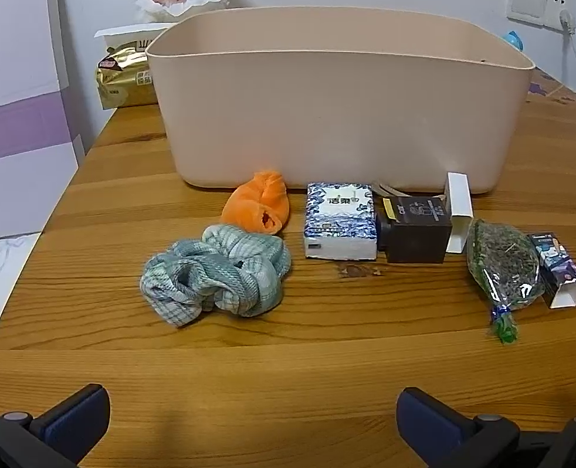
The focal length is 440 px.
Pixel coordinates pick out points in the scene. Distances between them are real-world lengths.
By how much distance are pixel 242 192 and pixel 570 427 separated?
0.259 meters

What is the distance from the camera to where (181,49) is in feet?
1.300

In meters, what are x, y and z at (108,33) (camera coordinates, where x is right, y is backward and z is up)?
(-0.224, -0.490, 0.266)

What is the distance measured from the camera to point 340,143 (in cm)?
31.3

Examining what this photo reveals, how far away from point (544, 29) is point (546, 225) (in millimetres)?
640

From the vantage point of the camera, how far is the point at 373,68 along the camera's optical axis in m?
0.270

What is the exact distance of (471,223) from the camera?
283 millimetres

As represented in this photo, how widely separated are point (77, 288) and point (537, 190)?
397 mm

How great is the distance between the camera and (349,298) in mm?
263

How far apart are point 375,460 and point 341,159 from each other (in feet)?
0.696

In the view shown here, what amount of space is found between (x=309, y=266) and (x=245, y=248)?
47mm

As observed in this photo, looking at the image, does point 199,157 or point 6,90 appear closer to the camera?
point 199,157

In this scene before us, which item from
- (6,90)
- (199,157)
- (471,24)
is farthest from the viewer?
(6,90)

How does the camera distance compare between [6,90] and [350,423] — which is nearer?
[350,423]

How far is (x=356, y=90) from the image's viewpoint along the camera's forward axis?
28.2cm

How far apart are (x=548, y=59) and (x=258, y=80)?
0.781 m

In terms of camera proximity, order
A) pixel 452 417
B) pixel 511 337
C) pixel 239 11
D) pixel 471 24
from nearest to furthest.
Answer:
pixel 452 417
pixel 511 337
pixel 471 24
pixel 239 11

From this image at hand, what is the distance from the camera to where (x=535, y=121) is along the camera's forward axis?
501 millimetres

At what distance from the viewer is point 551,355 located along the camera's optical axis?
8.75 inches

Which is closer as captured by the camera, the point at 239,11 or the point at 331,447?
the point at 331,447

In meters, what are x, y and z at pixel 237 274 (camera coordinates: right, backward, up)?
(-0.027, -0.235, -0.022)

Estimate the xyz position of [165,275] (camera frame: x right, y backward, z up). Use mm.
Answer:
(-64, -223, -21)

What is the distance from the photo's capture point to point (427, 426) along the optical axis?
0.364 feet
